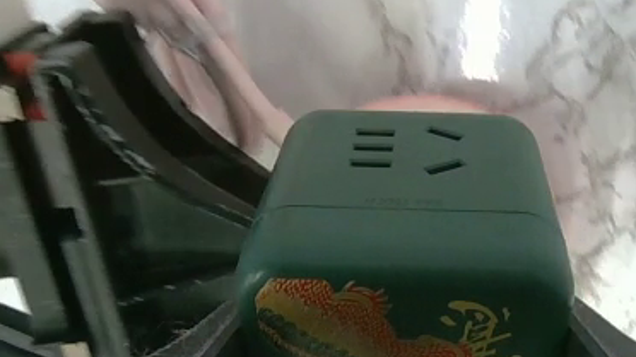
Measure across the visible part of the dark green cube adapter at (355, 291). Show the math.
True span ~ 5.4 cm
Edge pixels: (238, 289), (571, 297)
Span in the image = sqrt((571 - 238)**2 + (297 - 289)**2) = 333 px
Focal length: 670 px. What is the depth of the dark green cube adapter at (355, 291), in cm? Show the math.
Distance = focal length * true span / span in the image = 670 * 5.4 / 333 = 10.9 cm
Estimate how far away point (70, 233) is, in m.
0.200
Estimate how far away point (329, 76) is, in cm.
28.1
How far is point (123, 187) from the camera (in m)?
0.201
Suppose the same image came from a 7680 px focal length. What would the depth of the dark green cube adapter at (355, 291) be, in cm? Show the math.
Distance = focal length * true span / span in the image = 7680 * 5.4 / 333 = 124.5 cm
